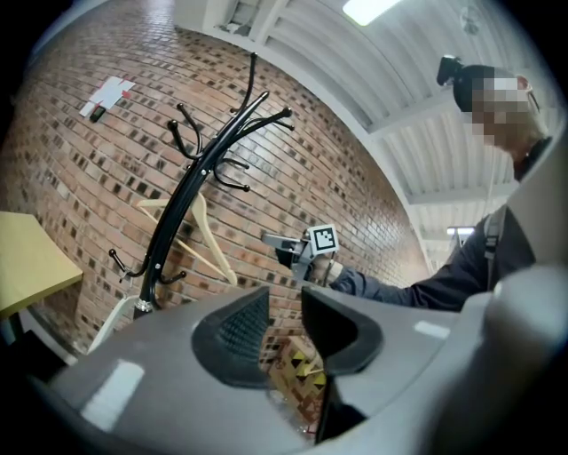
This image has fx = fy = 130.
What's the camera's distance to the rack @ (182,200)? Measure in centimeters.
roughly 26.6 cm
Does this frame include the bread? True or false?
false
